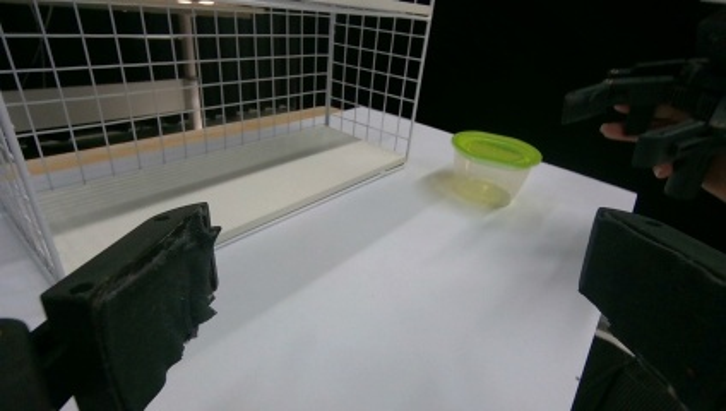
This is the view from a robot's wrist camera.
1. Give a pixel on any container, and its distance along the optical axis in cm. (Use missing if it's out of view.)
(x=495, y=168), 41.6 cm
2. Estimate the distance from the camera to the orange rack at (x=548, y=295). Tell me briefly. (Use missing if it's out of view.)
missing
